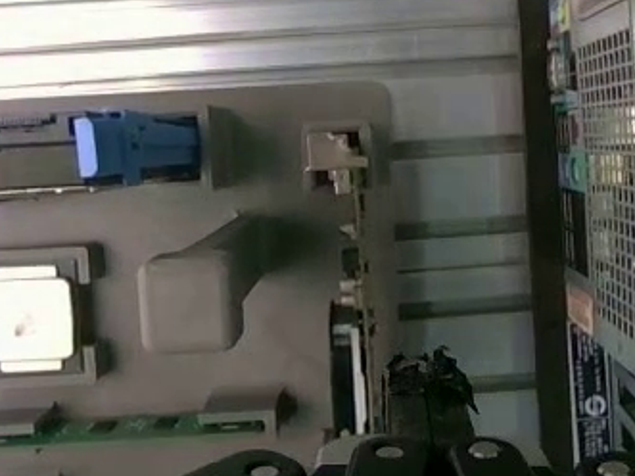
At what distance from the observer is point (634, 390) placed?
323 mm

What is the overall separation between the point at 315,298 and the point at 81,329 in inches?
4.40

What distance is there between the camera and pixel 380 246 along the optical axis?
0.367 meters

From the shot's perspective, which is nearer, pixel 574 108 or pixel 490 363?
pixel 574 108

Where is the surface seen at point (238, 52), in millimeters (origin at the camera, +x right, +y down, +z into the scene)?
(-38, -91, 369)

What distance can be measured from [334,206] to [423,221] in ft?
0.146

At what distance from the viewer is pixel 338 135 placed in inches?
12.51

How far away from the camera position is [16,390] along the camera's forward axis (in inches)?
15.19

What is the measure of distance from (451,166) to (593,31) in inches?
4.22

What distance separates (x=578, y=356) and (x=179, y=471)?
0.202 m

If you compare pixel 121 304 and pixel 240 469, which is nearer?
pixel 240 469

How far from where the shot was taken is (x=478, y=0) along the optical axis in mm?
356

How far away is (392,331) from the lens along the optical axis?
0.376 m

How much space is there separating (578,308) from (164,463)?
0.214 metres

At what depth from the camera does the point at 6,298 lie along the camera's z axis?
14.45 inches

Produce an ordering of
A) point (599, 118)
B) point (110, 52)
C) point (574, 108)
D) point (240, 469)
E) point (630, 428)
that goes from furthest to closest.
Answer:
point (110, 52), point (630, 428), point (574, 108), point (599, 118), point (240, 469)

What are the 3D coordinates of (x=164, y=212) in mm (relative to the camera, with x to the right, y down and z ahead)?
(-73, -13, 374)

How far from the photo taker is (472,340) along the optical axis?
379 millimetres

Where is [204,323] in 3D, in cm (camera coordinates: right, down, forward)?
(-3.3, 2.5, 23.4)

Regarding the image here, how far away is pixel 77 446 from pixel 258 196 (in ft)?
0.454

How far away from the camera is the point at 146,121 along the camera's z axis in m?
0.262

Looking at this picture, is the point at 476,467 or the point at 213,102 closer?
the point at 476,467

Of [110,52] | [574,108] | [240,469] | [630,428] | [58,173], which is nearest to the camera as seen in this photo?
[240,469]
